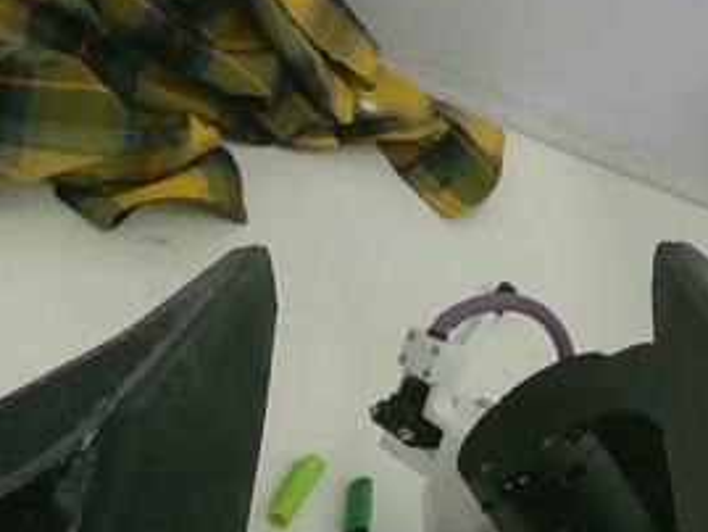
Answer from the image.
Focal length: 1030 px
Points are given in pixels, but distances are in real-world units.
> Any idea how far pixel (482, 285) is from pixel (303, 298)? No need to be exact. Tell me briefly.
Straight-line distance, pixel (482, 285) to pixel (303, 298): 14 cm.
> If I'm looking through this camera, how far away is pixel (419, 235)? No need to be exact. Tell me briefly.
The camera sees pixel (419, 235) at a depth of 71 cm.
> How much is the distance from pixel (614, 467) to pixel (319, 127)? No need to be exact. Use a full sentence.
The direct distance between pixel (614, 467) and pixel (319, 127) works out to 48 cm.
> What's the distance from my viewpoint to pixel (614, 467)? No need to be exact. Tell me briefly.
The z-distance from the camera to pixel (614, 467) is 28 cm.
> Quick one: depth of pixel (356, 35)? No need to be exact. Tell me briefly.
Pixel (356, 35) has a depth from the camera of 77 cm.
